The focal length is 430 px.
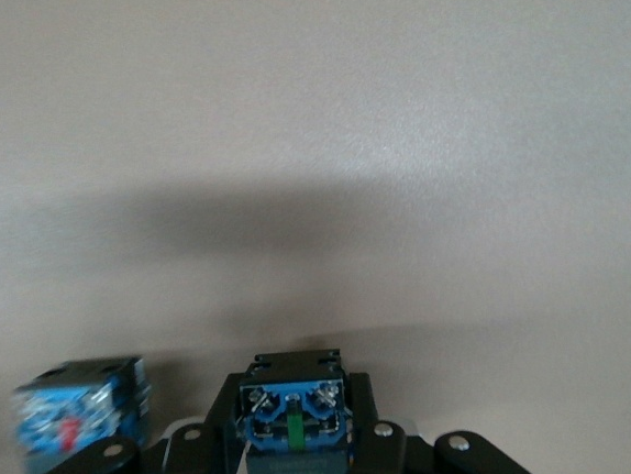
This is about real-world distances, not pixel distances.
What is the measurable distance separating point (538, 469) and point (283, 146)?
17.3 cm

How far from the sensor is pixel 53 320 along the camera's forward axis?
0.18 metres

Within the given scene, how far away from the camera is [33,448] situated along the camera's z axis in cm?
15.6

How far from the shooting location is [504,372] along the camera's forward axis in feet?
0.57

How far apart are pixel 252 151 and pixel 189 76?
37mm

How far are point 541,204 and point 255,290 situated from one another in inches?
4.70

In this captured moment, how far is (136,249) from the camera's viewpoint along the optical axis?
17.4 cm

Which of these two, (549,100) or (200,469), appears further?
(549,100)

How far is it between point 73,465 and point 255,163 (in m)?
0.11

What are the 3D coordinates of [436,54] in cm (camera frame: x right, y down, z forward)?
(4.7, -7.0, 16.2)

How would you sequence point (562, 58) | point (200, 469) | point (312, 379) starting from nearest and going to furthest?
point (200, 469) → point (312, 379) → point (562, 58)

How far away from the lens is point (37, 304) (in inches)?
6.99

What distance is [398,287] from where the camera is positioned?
17.1cm

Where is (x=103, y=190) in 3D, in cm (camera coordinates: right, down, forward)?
(-8.5, -1.8, 17.2)

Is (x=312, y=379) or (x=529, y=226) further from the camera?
(x=529, y=226)

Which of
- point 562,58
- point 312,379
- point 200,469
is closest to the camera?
point 200,469

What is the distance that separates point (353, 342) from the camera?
17.5cm

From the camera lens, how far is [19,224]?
0.17 m

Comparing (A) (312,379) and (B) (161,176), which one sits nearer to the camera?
(A) (312,379)

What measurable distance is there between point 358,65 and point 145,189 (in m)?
0.10

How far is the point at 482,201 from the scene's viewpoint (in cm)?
16.7

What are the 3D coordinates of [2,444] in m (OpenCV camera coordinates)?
(-0.135, 0.090, 0.185)

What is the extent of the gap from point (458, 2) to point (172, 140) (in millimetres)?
122
